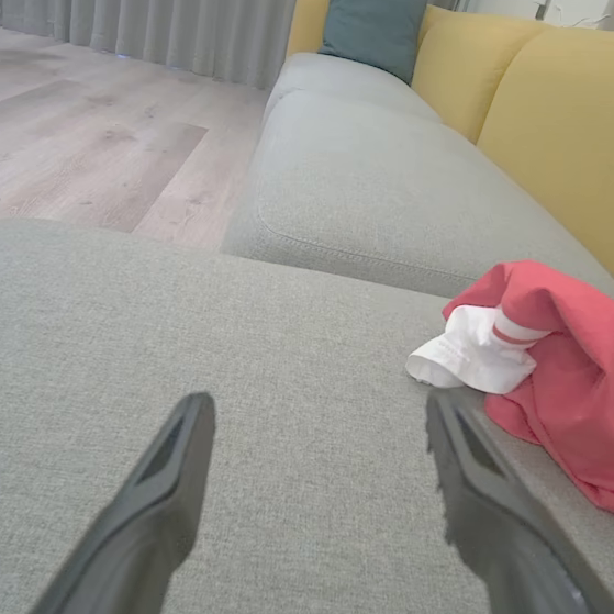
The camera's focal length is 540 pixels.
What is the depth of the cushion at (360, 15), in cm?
250.8
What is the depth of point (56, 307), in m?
0.343
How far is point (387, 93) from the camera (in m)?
1.756
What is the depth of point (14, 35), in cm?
310.5
